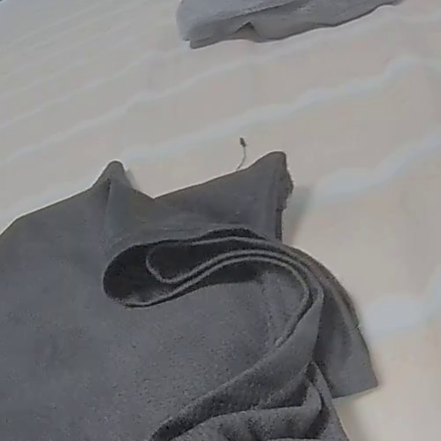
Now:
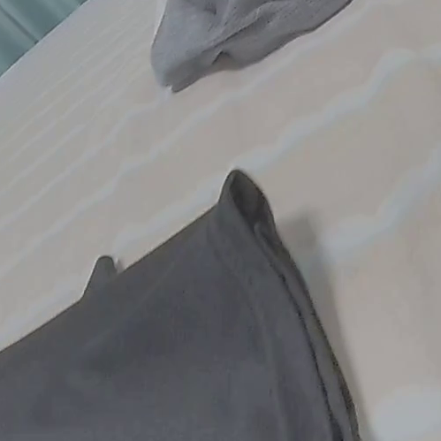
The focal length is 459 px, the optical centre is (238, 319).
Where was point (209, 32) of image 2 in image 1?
[246, 1]
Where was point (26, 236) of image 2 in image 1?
[15, 145]
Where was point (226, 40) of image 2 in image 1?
[259, 12]
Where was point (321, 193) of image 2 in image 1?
[329, 146]
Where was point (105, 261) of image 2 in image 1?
[115, 166]
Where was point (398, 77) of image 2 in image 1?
[405, 76]
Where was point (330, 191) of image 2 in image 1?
[336, 146]
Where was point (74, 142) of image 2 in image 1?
[77, 73]
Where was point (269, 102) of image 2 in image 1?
[288, 72]
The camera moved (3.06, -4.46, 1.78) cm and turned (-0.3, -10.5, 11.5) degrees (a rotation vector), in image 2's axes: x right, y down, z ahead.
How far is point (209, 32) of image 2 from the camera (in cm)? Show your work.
Match in image 1: (246, 1)
Lens distortion: too large to triangulate
Estimated depth ~ 27.3 cm
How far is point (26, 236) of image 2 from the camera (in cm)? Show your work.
Match in image 1: (15, 145)
Lens distortion: too large to triangulate
Estimated depth ~ 36.0 cm
